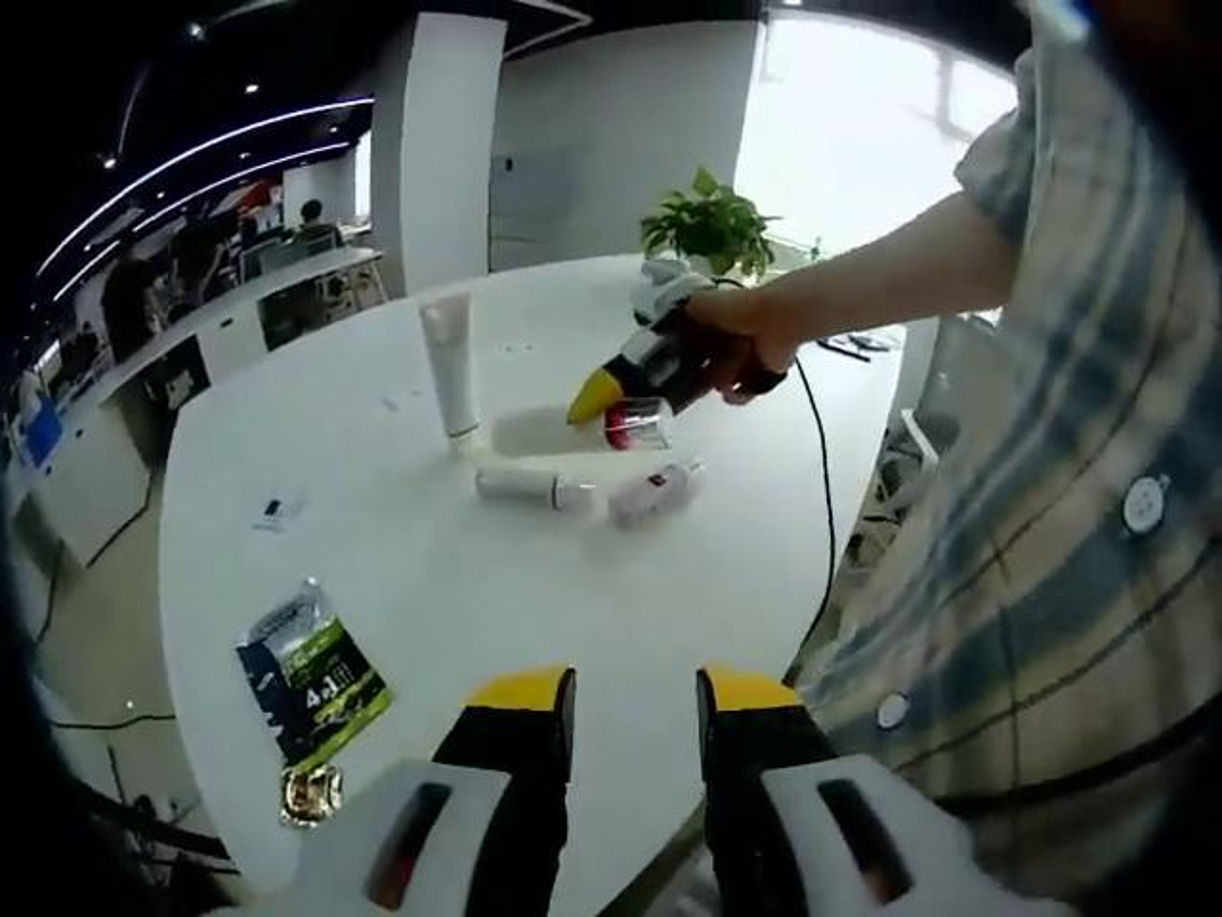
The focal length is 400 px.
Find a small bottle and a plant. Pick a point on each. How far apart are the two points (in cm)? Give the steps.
Small bottle: at (545, 488), depth ≈ 38.3 cm
Plant: at (715, 224), depth ≈ 87.4 cm
Difference in the image plane ≈ 74.1 cm
Depth difference = 87.4 − 38.3 = 49.1 cm
Straight-line distance = √(difference in the image plane² + depth difference²) = √(74.1² + 49.1²) = 88.9 cm
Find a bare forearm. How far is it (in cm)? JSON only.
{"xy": [833, 295], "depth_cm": 26.9}
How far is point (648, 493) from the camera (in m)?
0.388
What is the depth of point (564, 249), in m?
2.862
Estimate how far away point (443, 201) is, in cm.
199.2
